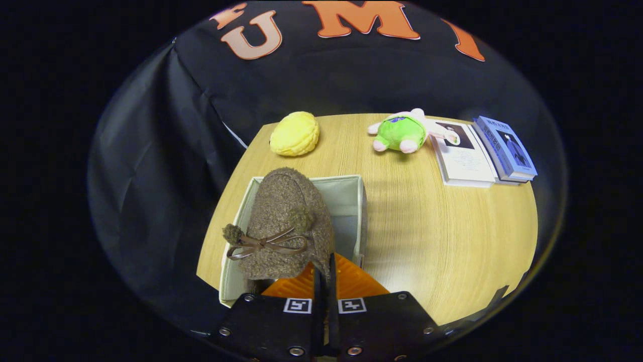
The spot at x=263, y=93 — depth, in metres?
It's 0.617 m away.

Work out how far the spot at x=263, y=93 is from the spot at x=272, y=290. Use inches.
That's roughly 32.8 in.

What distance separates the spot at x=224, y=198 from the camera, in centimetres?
Roughly 52.9 cm from the viewpoint.

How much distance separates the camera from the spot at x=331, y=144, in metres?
Roughly 0.521 m from the viewpoint.

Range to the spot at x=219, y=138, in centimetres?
The camera is 78.2 cm from the spot at x=219, y=138.

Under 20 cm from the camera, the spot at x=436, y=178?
nope

